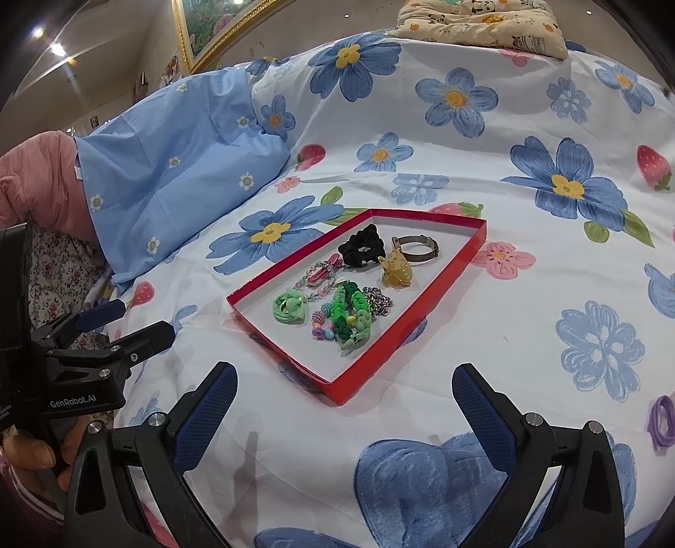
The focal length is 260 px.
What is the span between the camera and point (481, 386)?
0.085m

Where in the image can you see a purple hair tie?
(660, 422)

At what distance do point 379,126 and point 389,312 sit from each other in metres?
0.513

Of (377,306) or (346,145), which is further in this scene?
(346,145)

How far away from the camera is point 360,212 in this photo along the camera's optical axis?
0.468 meters

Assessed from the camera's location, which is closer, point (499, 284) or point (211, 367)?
point (211, 367)

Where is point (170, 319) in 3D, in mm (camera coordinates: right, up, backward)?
(-261, -45, -331)

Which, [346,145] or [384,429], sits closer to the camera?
[384,429]

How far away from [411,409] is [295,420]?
78 millimetres

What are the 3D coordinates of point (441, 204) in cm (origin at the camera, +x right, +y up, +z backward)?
(17.1, 14.8, -41.0)

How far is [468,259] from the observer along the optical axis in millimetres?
272

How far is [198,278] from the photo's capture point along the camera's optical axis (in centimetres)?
39.5

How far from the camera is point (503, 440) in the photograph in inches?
2.44

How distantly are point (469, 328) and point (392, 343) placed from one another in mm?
71

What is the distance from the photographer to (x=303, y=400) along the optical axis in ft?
0.565

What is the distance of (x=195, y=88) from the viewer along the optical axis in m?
0.615

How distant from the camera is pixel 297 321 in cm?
27.8

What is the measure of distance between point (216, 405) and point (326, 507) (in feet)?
0.278
